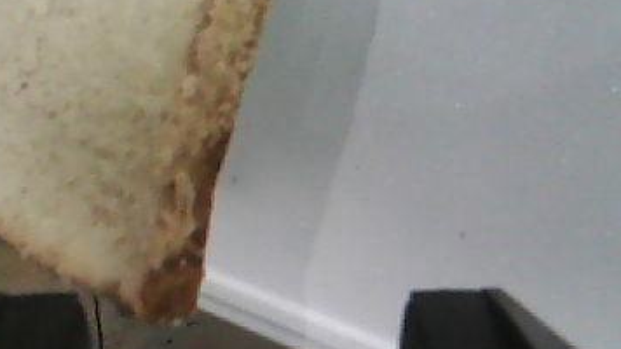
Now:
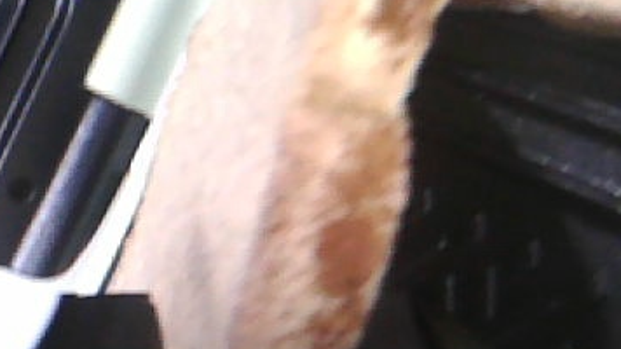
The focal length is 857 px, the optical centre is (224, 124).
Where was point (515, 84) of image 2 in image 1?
out of view
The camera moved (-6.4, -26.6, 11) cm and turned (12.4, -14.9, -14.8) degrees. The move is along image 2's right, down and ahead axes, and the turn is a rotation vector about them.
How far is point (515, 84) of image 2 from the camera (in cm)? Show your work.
Match in image 1: out of view, so can't triangulate
Depth by eye ≈ 16.3 cm
